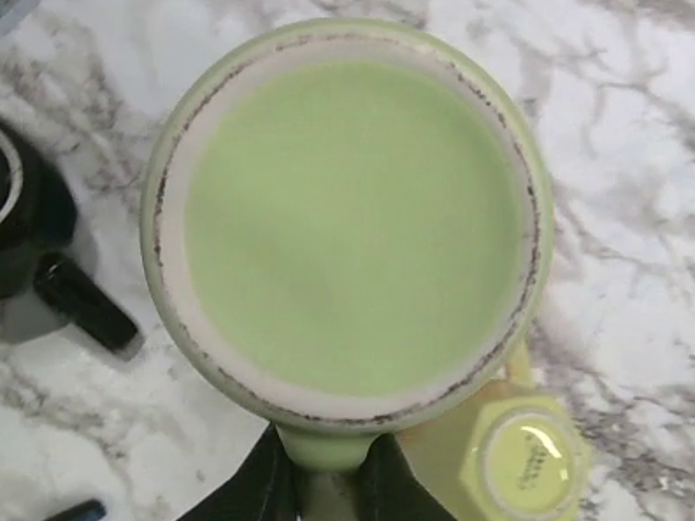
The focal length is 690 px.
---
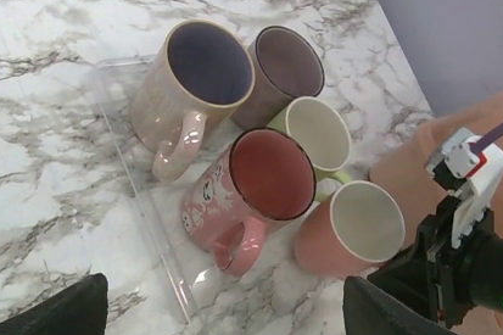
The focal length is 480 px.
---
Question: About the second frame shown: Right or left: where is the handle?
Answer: left

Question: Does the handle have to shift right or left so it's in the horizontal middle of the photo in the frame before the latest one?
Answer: right

